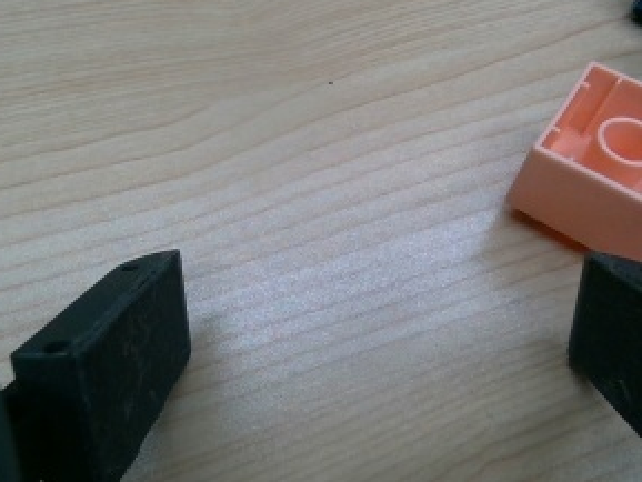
1. Which is farther from the spot the photo was taken from, point (14, 12) or point (274, 474)?
1: point (14, 12)
2: point (274, 474)
1: point (14, 12)
2. Which is farther from the spot the photo was taken from, the peach brick at (629, 161) or point (72, 72)?
1: point (72, 72)
2: the peach brick at (629, 161)
1: point (72, 72)
3. Which is farther from the spot the photo was taken from, point (372, 363) or point (123, 165)?
1: point (123, 165)
2: point (372, 363)
1: point (123, 165)
